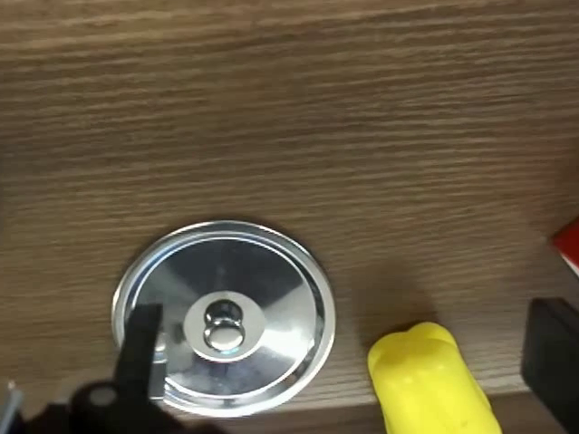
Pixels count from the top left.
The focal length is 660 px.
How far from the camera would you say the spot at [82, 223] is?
About 0.278 metres

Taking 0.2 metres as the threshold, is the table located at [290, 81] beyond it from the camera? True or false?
True

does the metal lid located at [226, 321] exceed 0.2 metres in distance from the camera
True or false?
True

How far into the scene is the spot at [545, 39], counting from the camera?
About 0.265 metres

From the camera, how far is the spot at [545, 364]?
About 0.155 metres

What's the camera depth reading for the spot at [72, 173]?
About 0.270 metres

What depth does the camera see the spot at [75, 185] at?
About 0.272 metres

